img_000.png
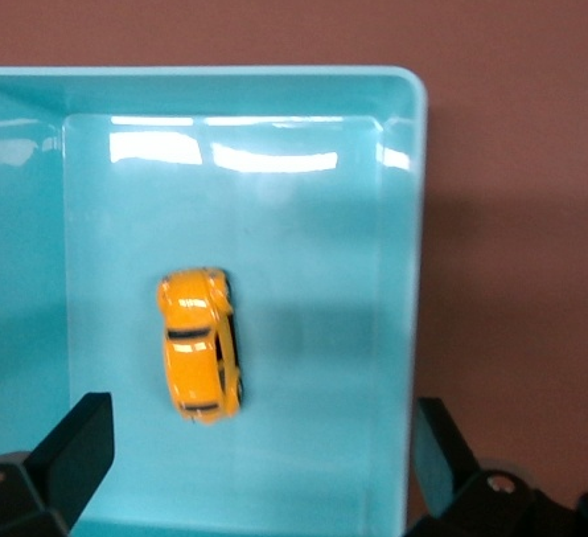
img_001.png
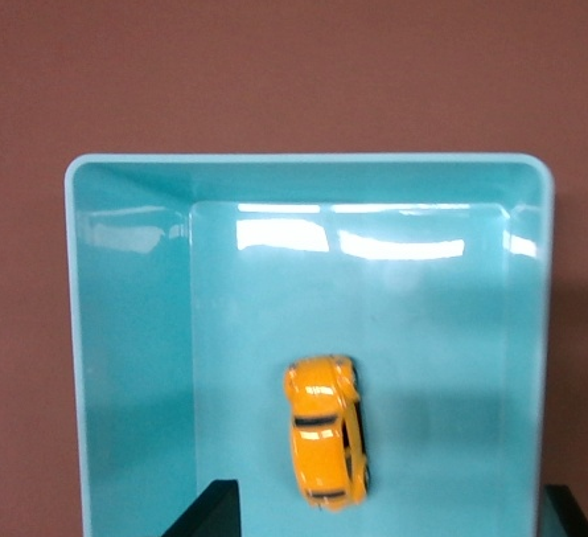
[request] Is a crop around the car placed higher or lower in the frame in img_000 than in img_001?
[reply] higher
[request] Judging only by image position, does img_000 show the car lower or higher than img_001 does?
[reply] higher
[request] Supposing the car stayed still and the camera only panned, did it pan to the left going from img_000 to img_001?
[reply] yes
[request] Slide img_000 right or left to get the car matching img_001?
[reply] right
